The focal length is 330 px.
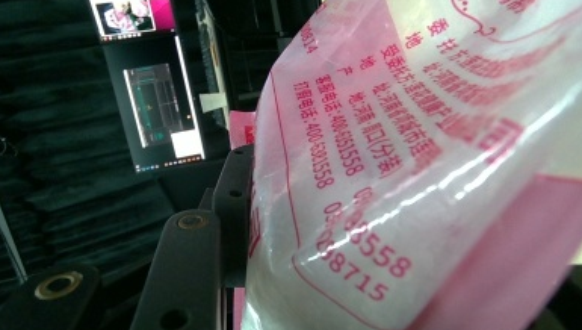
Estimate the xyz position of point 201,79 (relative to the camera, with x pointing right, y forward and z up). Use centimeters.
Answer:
(-57.6, 210.5, 55.0)

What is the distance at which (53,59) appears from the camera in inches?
85.65

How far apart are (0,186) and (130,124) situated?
1140mm

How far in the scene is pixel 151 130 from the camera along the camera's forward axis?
2.10 m

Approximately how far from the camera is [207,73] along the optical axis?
76.72 inches

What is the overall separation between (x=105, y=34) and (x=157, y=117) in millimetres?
590

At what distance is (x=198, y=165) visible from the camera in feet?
7.17

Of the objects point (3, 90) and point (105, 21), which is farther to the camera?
point (3, 90)

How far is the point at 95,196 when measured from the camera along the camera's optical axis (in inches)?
93.76

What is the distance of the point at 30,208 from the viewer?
2.33 metres

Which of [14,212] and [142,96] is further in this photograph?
[14,212]

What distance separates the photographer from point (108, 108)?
2279mm

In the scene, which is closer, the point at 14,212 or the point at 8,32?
the point at 8,32

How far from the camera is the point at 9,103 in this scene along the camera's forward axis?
2.18 m

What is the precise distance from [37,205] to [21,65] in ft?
3.21

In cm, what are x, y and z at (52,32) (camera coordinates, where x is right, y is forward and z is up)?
(-159.7, 214.3, 88.4)

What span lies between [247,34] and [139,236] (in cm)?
182.5

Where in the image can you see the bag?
(428, 164)
